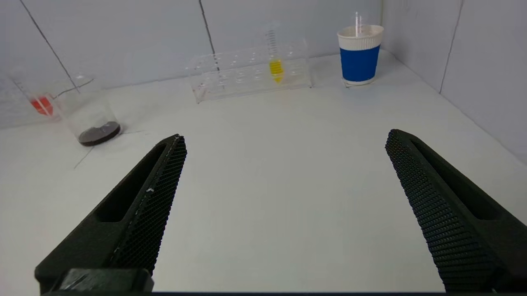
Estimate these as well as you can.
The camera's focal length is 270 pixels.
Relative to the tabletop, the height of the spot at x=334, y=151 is 0 mm.
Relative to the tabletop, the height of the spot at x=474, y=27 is 108 mm.
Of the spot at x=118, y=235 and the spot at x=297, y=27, the spot at x=118, y=235 is higher.
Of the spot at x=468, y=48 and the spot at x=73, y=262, the spot at x=468, y=48 is lower.
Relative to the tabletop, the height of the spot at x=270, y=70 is 39 mm.
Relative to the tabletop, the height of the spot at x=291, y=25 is 80 mm.
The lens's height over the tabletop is 224 mm.
